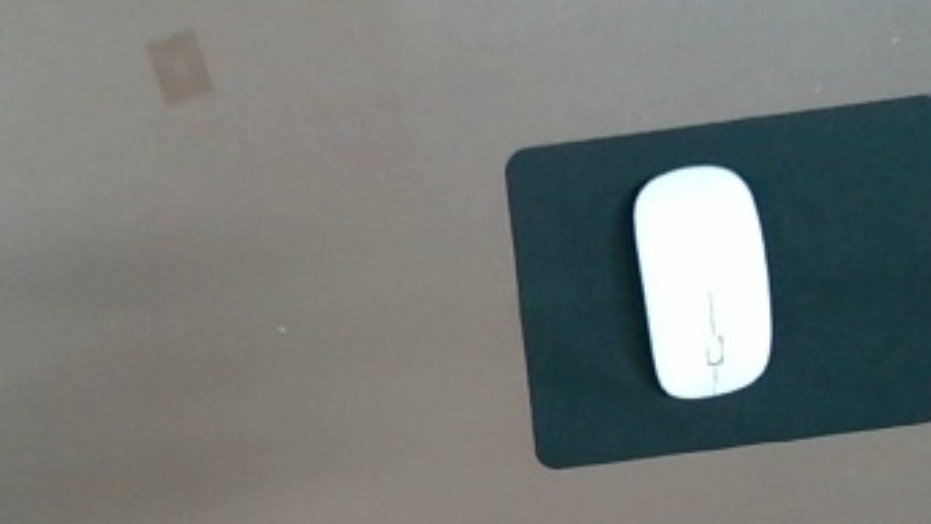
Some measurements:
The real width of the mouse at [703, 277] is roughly 0.059 m.
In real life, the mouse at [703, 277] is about 0.111 m long.
